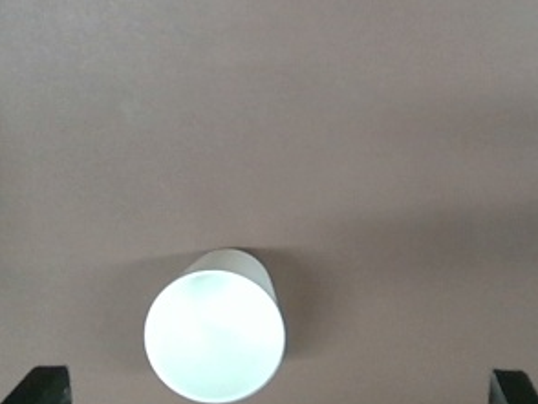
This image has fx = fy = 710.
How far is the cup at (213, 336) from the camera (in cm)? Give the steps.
Actual size: about 8.0 cm
Endpoints: (163, 381), (272, 286)
Apparent size = sqrt((272 - 163)^2 + (381 - 286)^2) = 145 px
Distance = focal length * actual size / apparent size = 710 * 8.0 / 145 = 39.2 cm
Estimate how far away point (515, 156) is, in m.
0.471
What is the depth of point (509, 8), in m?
0.459
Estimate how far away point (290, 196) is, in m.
0.468
